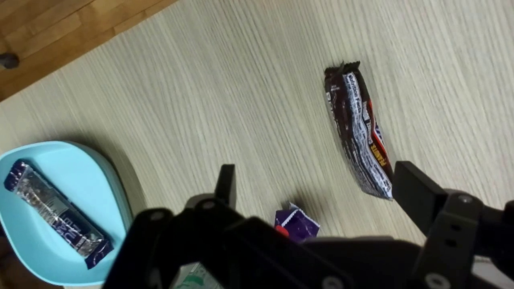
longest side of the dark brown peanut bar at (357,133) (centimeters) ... 11.8
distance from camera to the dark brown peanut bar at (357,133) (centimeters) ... 24.8
